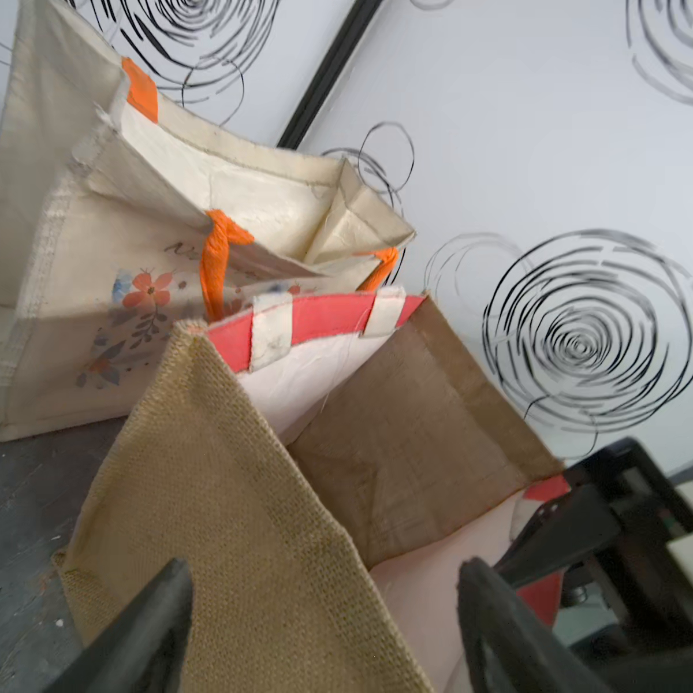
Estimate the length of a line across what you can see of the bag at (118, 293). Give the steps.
Physical span: about 30.1 cm
Edges: (40, 432), (213, 126)
Apparent span = sqrt((213 - 40)^2 + (432 - 126)^2) = 352 px
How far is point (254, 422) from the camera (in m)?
0.144
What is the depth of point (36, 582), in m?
0.263
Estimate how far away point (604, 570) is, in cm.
18.4
